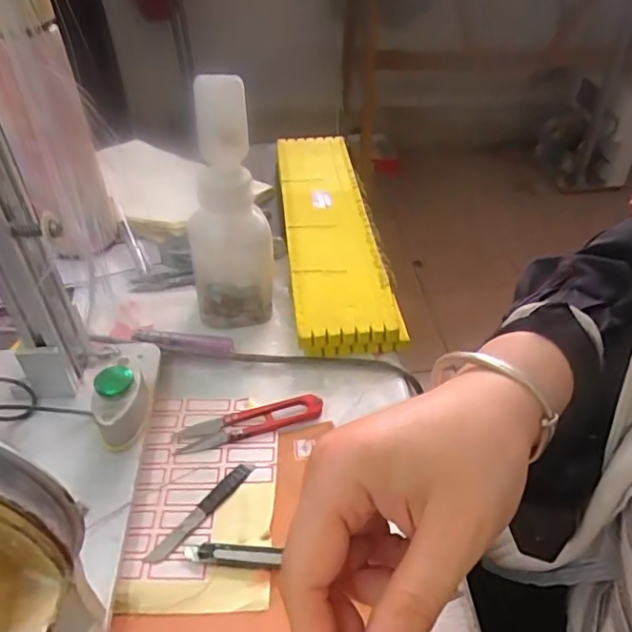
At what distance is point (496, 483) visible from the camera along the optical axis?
0.657 feet

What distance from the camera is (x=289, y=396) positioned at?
0.415 m

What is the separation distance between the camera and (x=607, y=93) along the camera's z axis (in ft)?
5.918

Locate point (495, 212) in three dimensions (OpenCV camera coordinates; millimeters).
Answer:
(674, -390, 2087)

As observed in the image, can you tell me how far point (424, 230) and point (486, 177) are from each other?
29.4 centimetres

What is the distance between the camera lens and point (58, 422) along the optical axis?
37.9 centimetres

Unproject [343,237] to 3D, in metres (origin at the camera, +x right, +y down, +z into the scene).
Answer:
(0.026, -0.073, 0.526)

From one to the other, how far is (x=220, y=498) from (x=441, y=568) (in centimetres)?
19.0

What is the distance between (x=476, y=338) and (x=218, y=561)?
199.0 centimetres

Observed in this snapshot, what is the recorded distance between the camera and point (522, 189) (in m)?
2.095

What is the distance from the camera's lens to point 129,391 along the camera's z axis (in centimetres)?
35.3

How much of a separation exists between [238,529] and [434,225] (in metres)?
1.793

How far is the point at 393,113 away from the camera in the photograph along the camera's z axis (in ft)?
5.245

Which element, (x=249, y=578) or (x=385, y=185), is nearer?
(x=249, y=578)

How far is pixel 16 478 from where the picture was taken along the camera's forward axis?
0.169m

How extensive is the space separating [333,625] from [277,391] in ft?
0.790

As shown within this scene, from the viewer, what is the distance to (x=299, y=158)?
633mm

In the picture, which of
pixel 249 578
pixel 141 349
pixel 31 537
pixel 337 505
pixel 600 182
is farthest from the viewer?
pixel 600 182

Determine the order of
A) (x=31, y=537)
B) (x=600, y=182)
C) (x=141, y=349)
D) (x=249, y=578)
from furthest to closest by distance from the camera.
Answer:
(x=600, y=182)
(x=141, y=349)
(x=249, y=578)
(x=31, y=537)

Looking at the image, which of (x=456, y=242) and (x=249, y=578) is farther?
(x=456, y=242)

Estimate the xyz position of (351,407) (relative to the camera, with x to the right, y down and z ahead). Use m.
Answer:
(0.026, 0.066, 0.403)

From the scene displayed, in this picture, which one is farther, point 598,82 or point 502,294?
point 502,294

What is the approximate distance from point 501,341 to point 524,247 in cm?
209.7
